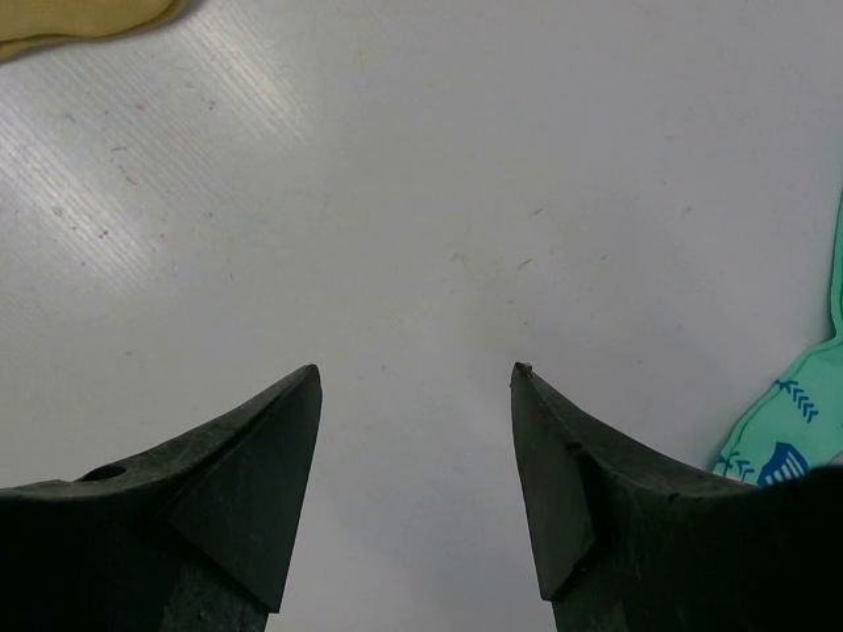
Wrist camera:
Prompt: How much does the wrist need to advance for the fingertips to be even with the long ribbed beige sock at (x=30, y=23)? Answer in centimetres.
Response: Something like 22.0 cm.

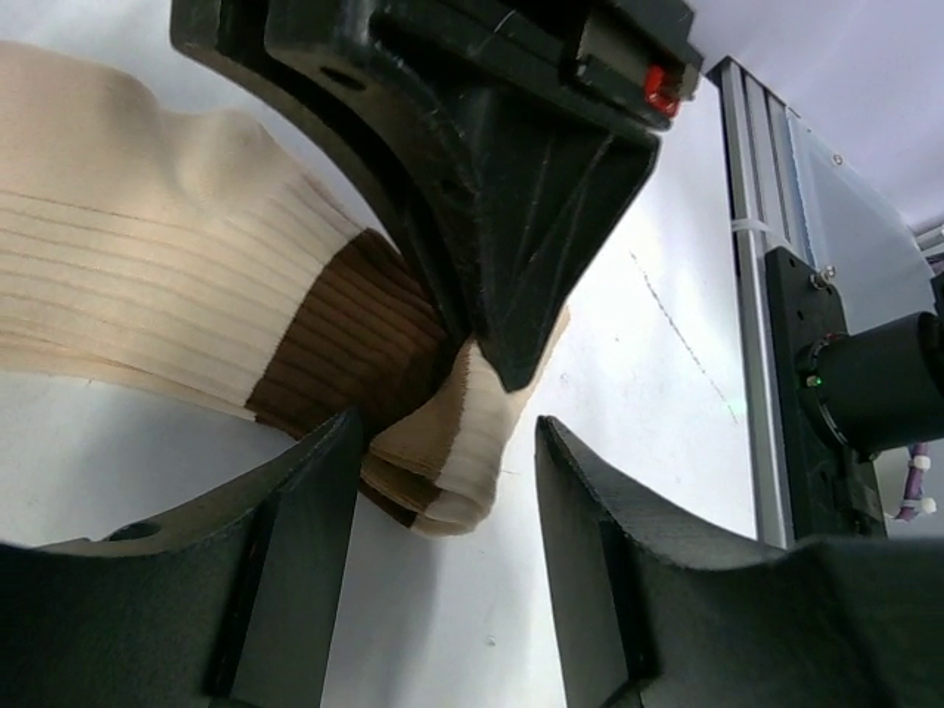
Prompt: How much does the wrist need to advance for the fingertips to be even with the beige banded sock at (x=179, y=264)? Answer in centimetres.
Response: Something like 4.2 cm.

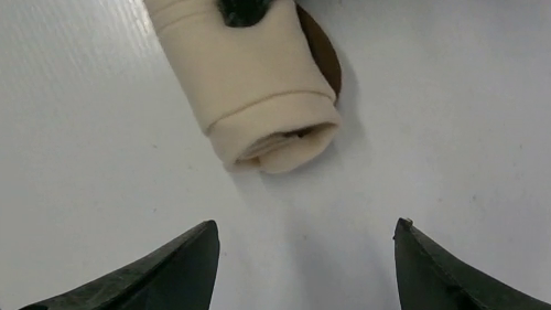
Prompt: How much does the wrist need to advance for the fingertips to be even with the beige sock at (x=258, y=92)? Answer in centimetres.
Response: Something like 4.7 cm.

